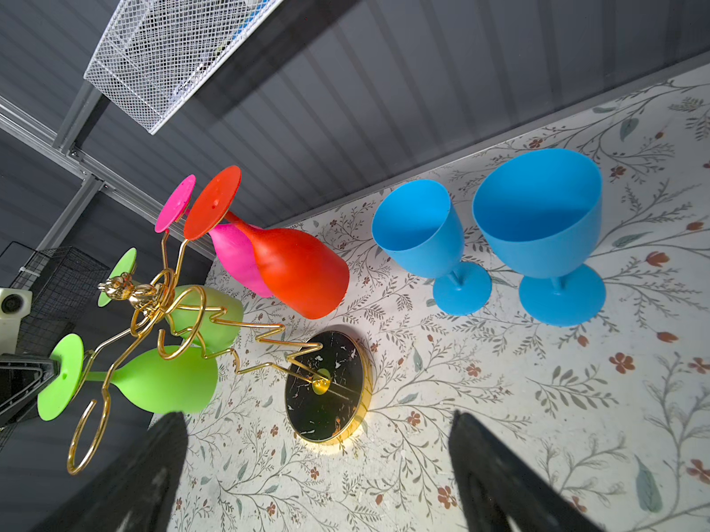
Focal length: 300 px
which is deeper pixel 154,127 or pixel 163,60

pixel 154,127

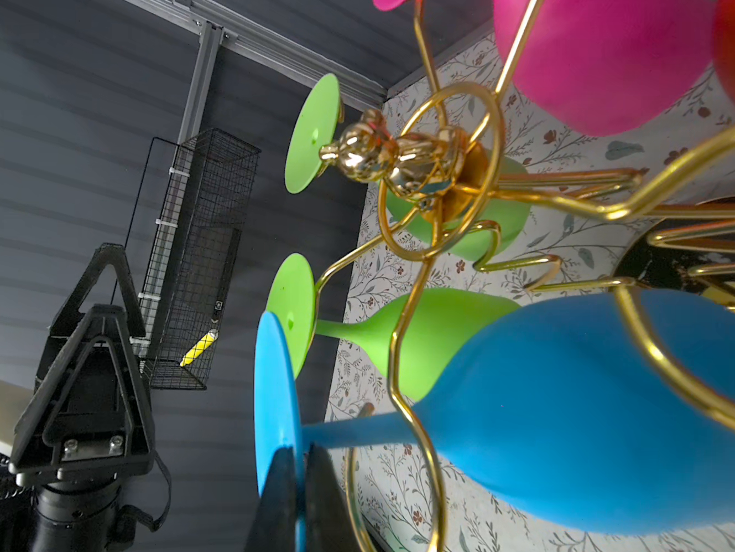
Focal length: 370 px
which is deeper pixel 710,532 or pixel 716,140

pixel 710,532

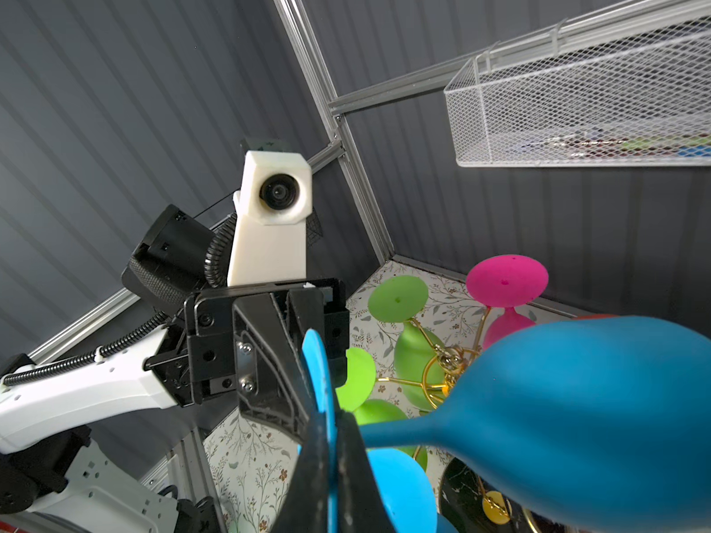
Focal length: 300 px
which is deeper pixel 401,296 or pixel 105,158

pixel 105,158

